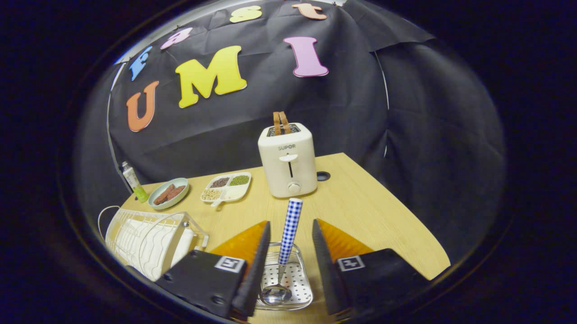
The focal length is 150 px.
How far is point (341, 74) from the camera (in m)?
0.51
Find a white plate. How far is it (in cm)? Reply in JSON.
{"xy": [181, 181], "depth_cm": 49.1}
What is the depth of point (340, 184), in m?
0.38
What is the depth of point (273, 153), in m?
0.30
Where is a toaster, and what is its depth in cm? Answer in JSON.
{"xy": [285, 149], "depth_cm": 29.8}
